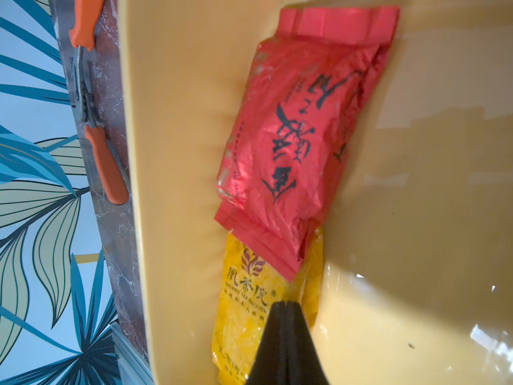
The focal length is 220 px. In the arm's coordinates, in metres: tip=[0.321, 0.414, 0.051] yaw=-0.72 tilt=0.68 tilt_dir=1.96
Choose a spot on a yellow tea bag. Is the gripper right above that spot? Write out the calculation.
Yellow tea bag: at (244, 300)
Where the gripper would land: (308, 289)
Gap right in the image ≈ -0.024 m
Gap up in the image ≈ -0.004 m
Image right, in the arm's axes = (cos(yaw), sin(yaw)) = (cos(-0.72), sin(-0.72)) = (0.752, -0.659)
Image up, in the arm's axes = (-sin(yaw), cos(yaw)) = (0.659, 0.752)
Move = gap right · image right + gap up · image up = -0.024 · (0.752, -0.659) + (-0.004) · (0.659, 0.752) = (-0.021, 0.013) m
Target = tip + move = (0.321, 0.414) + (-0.021, 0.013) = (0.300, 0.427) m
Distance to move = √((-0.021)² + 0.013²) = 0.025 m
Lined up (within 0.02 m)? 0.025 ≥ 0.02, so no
